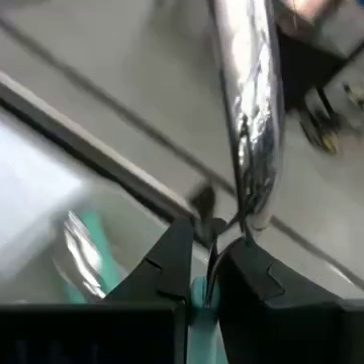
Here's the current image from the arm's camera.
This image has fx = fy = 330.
- distance from camera to the point at (111,104): 1.74 meters
- the point at (215,86) z-depth: 2.35 meters
- the point at (104,30) z-depth: 2.11 meters
- the point at (14,22) observed depth: 1.76 meters
- lens-to-point at (187,121) distance: 1.96 meters
- the point at (98,276) observed depth: 0.26 meters
- the point at (303,227) depth from viewpoint: 1.91 meters
